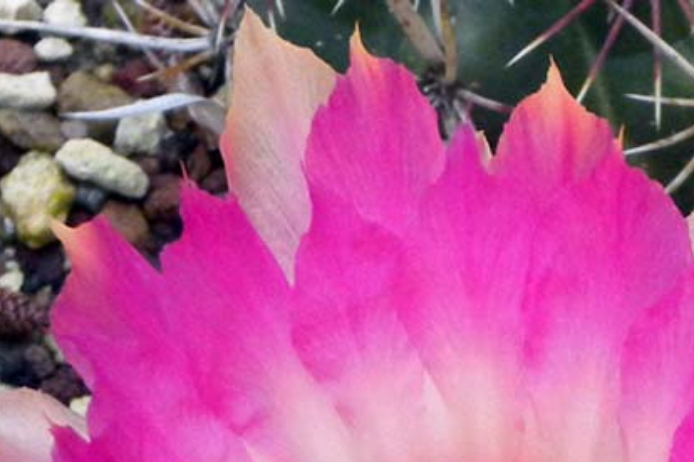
[INFO] the green stone seen at (x=36, y=198) depth (from camera): 34.4 cm
[INFO] camera-to-point at (x=669, y=233) distance: 23.1 cm
[INFO] nearer item, the point at (x=32, y=134) vs the point at (x=103, y=250): the point at (x=103, y=250)
